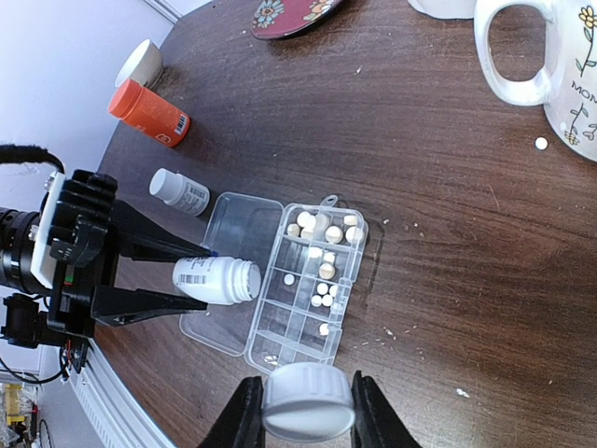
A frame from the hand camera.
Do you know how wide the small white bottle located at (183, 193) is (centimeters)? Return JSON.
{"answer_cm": 3.2}
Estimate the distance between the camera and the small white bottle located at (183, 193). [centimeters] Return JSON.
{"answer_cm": 29.9}
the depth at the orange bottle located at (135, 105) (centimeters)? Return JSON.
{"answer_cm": 33.3}
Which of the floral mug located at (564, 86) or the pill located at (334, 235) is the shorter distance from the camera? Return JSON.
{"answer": "floral mug"}
